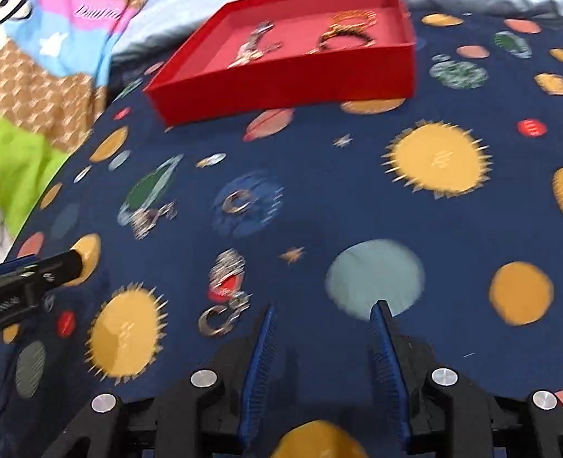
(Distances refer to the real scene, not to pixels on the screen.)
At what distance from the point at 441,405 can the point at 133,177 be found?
11.72 inches

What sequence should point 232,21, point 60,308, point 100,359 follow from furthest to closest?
1. point 232,21
2. point 60,308
3. point 100,359

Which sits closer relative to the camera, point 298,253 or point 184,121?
point 298,253

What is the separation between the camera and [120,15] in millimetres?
552

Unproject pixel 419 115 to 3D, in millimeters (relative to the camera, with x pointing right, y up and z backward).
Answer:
(103, 87, -233)

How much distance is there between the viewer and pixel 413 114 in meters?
0.235

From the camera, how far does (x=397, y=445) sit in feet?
0.403

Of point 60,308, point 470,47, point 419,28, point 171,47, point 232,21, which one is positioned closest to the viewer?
point 60,308

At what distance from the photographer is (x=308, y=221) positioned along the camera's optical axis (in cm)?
20.7

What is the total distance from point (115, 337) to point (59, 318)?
0.236 ft

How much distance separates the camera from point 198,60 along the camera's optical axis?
36.5cm

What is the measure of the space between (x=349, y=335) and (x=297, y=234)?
0.230 feet

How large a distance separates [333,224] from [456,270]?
0.251 ft

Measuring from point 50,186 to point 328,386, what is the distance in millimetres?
393

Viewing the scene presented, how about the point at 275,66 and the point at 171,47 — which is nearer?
the point at 275,66

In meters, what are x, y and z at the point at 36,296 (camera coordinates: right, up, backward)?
(-0.119, -0.031, -0.130)

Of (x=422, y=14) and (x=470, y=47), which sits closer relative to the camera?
(x=470, y=47)

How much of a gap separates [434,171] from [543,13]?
0.391 meters

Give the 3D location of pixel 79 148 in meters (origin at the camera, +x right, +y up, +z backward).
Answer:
(-0.265, 0.102, -0.379)

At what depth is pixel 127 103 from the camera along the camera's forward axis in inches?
16.10

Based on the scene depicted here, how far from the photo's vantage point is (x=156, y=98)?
0.291 m

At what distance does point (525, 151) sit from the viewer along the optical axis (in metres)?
0.188

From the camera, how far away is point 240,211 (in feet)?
0.747
